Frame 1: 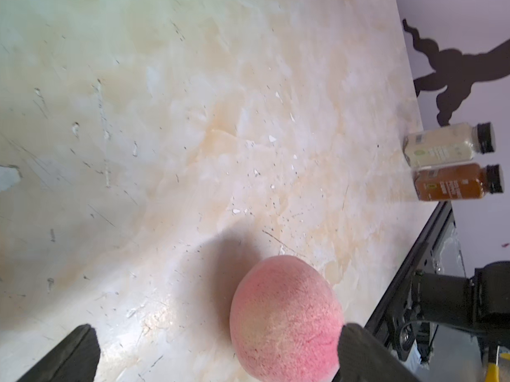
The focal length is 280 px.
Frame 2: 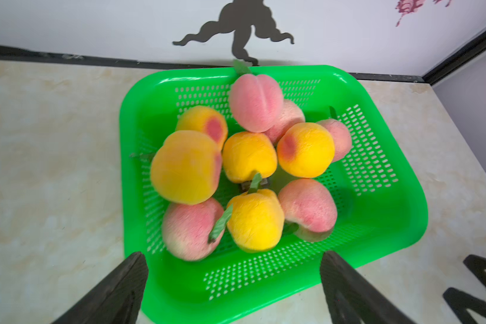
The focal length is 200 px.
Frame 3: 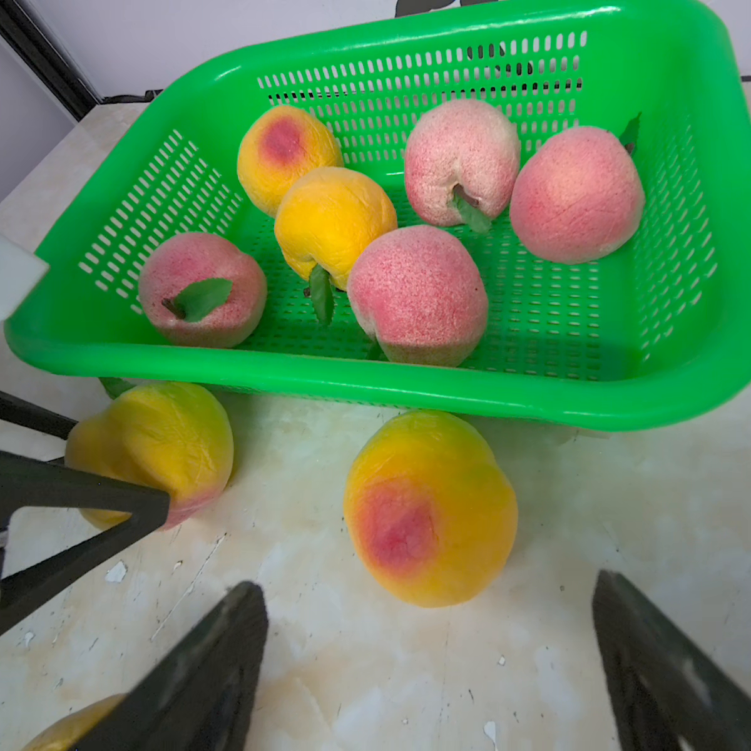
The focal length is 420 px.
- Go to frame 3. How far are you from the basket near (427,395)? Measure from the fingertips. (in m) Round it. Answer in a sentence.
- It measures 0.07 m.
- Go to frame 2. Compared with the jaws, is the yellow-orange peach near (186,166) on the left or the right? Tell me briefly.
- Hmm, left.
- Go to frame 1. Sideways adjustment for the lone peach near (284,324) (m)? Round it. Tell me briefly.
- Around 0.04 m to the right.
